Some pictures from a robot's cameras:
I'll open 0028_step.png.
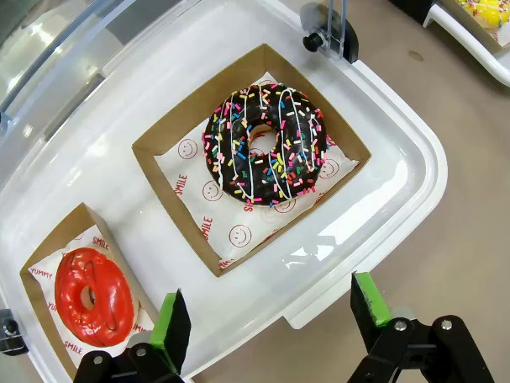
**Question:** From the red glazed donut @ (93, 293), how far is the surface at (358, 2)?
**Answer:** 387 mm

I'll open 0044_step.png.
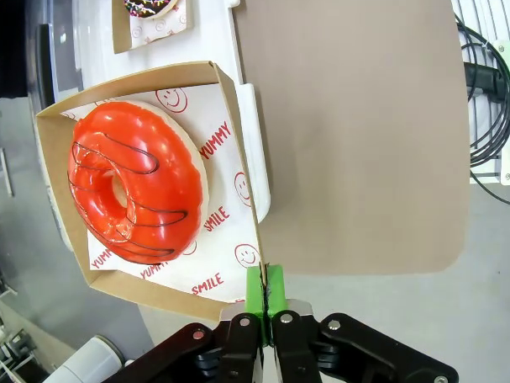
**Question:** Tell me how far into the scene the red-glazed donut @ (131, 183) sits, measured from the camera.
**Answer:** 131 mm

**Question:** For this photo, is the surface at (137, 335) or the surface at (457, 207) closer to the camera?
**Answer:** the surface at (457, 207)

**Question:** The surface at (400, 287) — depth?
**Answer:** 1235 mm

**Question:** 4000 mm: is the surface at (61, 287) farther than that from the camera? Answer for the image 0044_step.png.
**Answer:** no

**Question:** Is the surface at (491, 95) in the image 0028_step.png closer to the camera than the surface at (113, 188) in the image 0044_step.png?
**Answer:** no

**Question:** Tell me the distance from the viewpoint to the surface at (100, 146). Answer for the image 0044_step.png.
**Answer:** 132 mm

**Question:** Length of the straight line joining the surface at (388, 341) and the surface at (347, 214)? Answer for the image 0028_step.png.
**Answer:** 152 mm

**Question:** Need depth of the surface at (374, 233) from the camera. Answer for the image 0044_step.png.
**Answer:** 362 mm

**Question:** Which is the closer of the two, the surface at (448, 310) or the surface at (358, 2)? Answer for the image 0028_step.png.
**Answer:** the surface at (448, 310)

